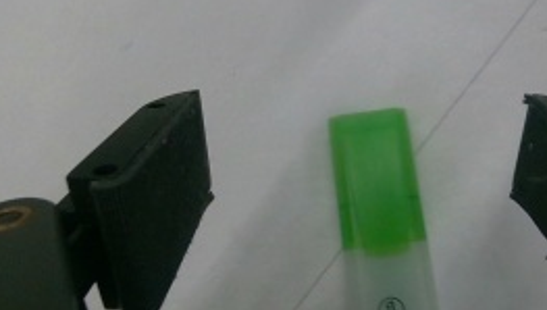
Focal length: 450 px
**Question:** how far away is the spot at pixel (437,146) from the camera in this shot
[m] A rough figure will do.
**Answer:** 0.14 meters

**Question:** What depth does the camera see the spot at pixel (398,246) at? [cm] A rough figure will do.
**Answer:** 12 centimeters

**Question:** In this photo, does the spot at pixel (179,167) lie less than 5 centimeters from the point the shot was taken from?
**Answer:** nope

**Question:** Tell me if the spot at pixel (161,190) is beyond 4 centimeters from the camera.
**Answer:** yep

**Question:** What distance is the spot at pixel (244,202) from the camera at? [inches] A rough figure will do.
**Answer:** 6 inches

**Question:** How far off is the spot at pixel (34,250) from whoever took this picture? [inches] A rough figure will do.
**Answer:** 3 inches

